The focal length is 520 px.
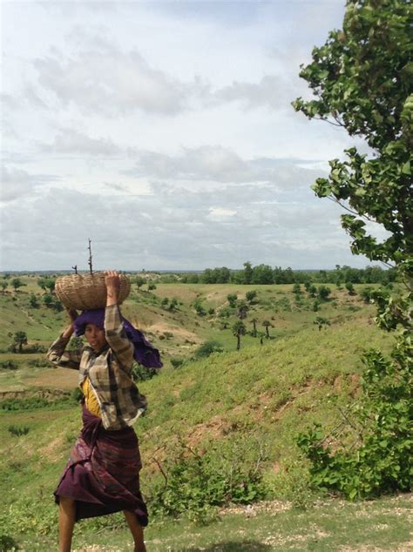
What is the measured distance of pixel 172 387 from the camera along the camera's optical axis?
71.9 feet

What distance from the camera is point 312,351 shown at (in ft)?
62.3

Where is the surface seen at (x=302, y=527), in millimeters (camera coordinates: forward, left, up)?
(5305, -976, -2547)

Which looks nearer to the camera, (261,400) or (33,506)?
(33,506)

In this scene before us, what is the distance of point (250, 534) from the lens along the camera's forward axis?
17.2 feet

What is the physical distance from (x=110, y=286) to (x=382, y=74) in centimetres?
406

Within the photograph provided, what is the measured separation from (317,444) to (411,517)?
1694 millimetres

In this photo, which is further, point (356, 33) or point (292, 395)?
point (292, 395)

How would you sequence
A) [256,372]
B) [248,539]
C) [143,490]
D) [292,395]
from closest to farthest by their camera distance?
[248,539], [143,490], [292,395], [256,372]

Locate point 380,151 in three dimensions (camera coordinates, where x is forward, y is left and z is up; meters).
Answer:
(6.09, -2.02, 1.45)

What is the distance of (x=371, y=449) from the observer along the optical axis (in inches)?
248

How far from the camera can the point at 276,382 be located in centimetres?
1717

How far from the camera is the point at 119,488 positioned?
4008 mm

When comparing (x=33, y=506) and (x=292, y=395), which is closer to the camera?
(x=33, y=506)

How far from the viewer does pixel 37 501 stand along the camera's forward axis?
34.0 ft

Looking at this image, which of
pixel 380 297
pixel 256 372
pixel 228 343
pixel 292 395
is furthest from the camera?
pixel 228 343

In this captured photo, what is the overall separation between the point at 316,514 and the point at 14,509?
4302mm

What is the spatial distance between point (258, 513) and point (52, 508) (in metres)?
3.92

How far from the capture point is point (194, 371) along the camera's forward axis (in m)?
22.8

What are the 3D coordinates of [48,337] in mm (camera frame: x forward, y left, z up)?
(76875, 23224, -9021)

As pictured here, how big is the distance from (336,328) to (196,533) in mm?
17367

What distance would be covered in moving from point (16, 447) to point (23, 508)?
17.6 meters

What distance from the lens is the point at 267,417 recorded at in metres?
15.5
